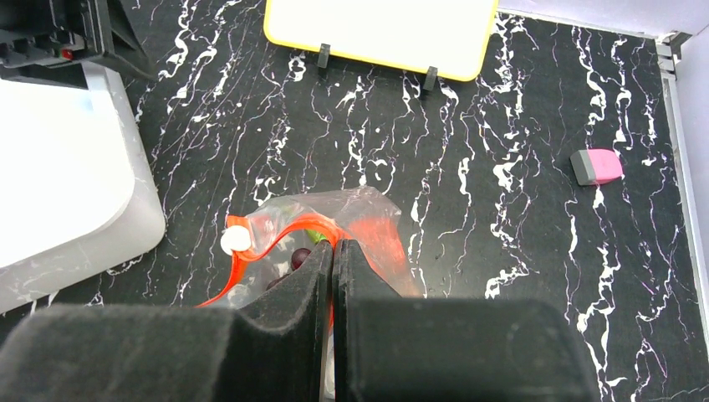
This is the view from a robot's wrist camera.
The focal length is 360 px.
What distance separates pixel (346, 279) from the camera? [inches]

around 3.7 in

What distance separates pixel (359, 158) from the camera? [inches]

around 18.2 in

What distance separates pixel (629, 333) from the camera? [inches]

around 15.8 in

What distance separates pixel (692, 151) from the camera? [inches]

around 19.6 in

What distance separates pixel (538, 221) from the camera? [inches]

around 17.5 in

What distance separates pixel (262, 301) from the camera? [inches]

around 3.3 in

